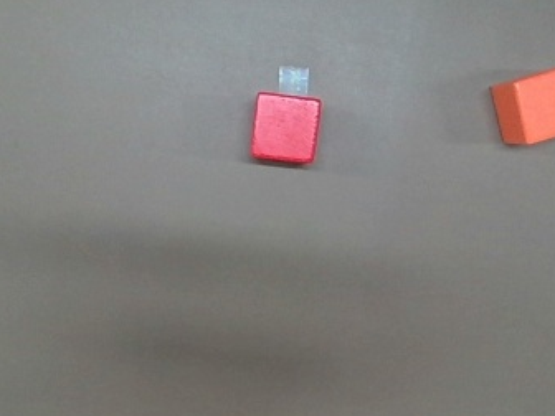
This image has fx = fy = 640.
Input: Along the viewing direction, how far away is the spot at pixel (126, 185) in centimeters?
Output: 53.0 cm
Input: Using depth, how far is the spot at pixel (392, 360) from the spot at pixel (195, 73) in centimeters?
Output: 29.7 cm
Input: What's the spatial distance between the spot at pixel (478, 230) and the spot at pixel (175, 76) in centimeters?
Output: 28.3 cm
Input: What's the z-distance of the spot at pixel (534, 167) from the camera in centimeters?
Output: 54.4 cm
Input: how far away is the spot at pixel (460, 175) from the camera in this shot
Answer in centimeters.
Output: 54.3 cm
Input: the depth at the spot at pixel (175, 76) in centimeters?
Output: 52.0 cm
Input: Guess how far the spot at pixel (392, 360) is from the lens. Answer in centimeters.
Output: 56.0 cm
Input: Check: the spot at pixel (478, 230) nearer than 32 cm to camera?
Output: no
